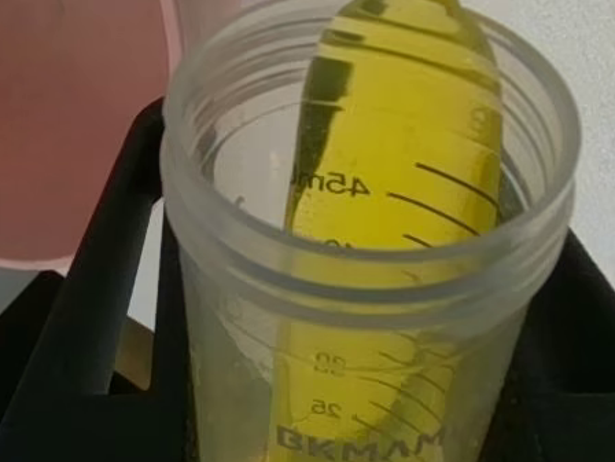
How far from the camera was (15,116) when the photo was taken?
0.772 ft

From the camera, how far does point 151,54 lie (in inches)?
9.07

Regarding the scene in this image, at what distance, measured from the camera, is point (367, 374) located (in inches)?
3.18

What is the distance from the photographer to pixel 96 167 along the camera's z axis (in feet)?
0.72

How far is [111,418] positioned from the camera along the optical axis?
0.08m

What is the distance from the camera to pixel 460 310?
7.9cm

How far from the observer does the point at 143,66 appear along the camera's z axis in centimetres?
23.1

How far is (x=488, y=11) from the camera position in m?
0.20

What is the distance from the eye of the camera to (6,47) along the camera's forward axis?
240 millimetres
